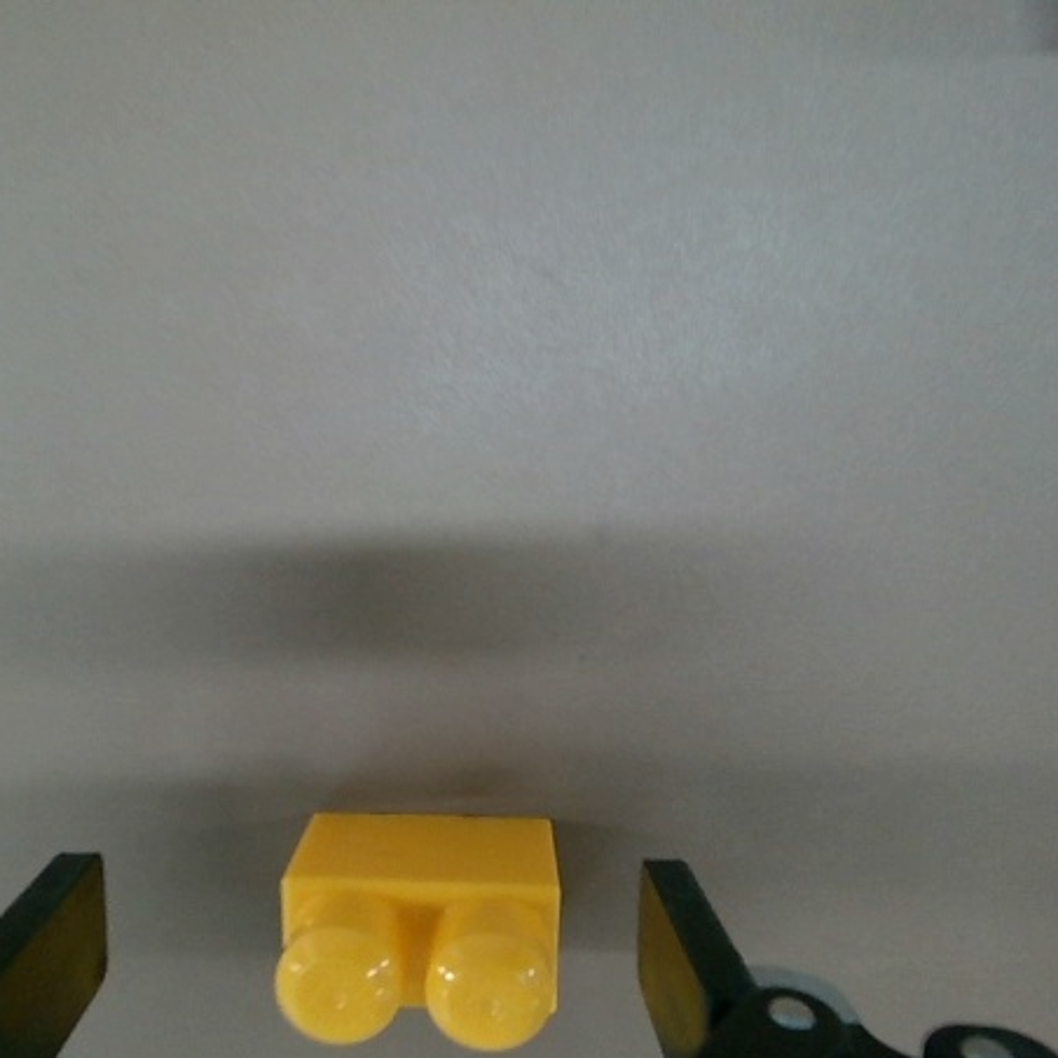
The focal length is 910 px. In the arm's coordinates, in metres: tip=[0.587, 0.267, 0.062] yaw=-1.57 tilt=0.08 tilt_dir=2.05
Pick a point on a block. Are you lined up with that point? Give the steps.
Block: pixel (408, 909)
Where the gripper would land: (412, 742)
Offset right in the image ~ 0.002 m
Offset up in the image ~ -0.025 m
Image right, in the arm's axes = (cos(yaw), sin(yaw)) = (cos(-1.57), sin(-1.57)) = (0.001, -1.000)
Image up, in the arm's axes = (-sin(yaw), cos(yaw)) = (1.000, 0.001)
Move = offset right * image right + offset up * image up = 0.002 * (0.001, -1.000) + (-0.025) * (1.000, 0.001) = (-0.025, -0.002) m
New position = tip + move = (0.587, 0.267) + (-0.025, -0.002) = (0.562, 0.265) m
Length of the move = sqrt((-0.025)**2 + (-0.002)**2) = 0.025 m
Lined up (within 0.02 m)? 0.025 >= 0.02, so no
